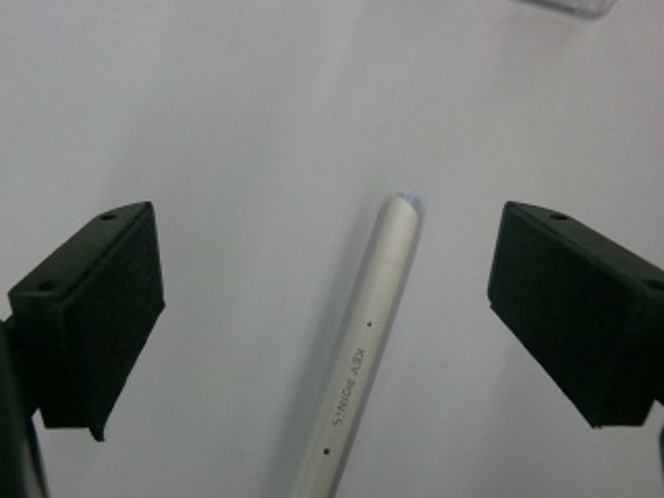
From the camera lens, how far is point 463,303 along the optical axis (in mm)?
183

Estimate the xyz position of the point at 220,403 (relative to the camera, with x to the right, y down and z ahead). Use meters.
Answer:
(-0.045, 0.062, 0.178)

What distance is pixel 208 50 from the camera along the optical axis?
201 mm

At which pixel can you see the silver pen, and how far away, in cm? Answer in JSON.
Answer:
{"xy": [364, 345], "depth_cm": 17.2}

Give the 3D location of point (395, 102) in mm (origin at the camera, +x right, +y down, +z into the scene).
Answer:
(27, -63, 196)

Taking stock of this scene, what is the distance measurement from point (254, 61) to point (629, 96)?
159 millimetres

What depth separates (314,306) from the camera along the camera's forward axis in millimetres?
183

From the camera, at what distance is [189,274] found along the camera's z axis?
0.186 metres

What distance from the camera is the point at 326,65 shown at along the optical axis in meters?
0.199

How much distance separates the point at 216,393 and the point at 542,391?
12.6 centimetres

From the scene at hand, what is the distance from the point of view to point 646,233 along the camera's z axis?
186 mm

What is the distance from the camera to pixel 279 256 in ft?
0.613

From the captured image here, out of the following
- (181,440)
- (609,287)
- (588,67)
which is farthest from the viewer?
(588,67)

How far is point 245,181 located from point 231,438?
0.106 m

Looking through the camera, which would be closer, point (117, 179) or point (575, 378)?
point (575, 378)

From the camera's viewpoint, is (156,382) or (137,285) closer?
(137,285)

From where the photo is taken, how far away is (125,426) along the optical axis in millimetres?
178

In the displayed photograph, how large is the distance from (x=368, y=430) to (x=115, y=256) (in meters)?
0.131
